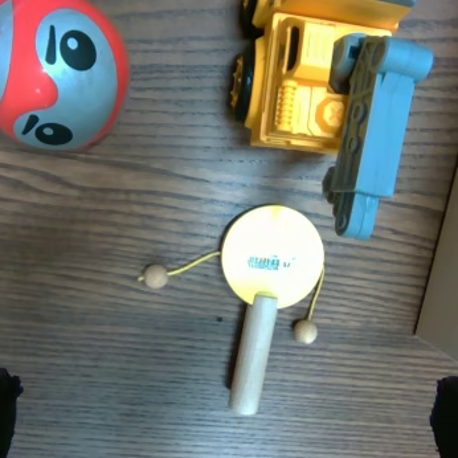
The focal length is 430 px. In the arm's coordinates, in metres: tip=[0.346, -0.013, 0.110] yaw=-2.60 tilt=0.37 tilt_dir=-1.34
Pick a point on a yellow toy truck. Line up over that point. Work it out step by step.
Yellow toy truck: at (287, 105)
Spot straight below the gripper: (196, 280)
Error right in the picture ≈ 0.030 m
Error up in the picture ≈ 0.075 m
Picture right, in the arm's axes = (cos(yaw), sin(yaw)) = (cos(-2.60), sin(-2.60)) = (-0.857, -0.516)
Picture up, in the arm's axes = (-sin(yaw), cos(yaw)) = (0.516, -0.857)
Move = error right * picture right + error up * picture up = 0.030 * (-0.857, -0.516) + 0.075 * (0.516, -0.857) = (0.013, -0.080) m
New position = tip + move = (0.346, -0.013) + (0.013, -0.080) = (0.359, -0.093) m
Distance to move = sqrt(0.013^2 + (-0.080)^2) = 0.081 m
Lined up before the move (within 0.02 m)? 0.081 >= 0.02, so no
